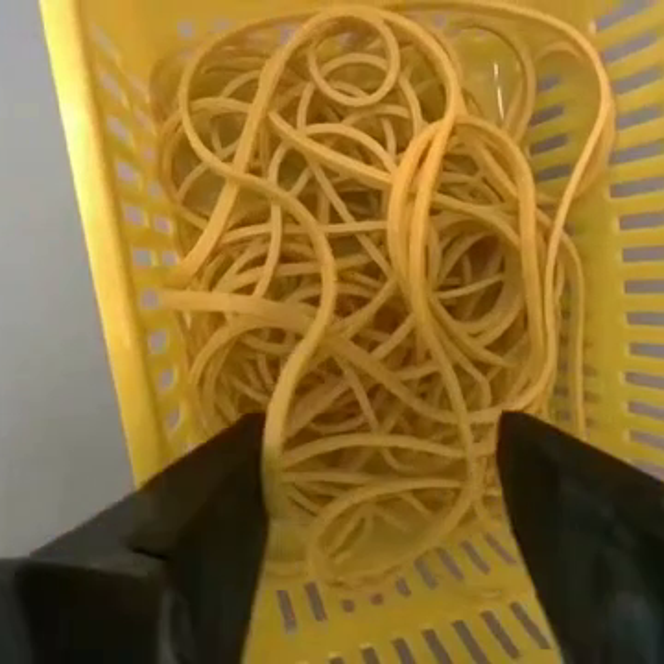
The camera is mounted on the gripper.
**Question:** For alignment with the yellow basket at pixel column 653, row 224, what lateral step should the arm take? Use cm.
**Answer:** To line the gripper up with the yellow basket, it needs to move 6.0 centimeters right.

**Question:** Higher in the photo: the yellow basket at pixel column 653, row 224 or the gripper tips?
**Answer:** In the photo, the yellow basket at pixel column 653, row 224 appears higher than the gripper tips.

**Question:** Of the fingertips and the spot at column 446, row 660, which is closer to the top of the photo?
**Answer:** The fingertips are closer to the top edge than the spot at column 446, row 660.

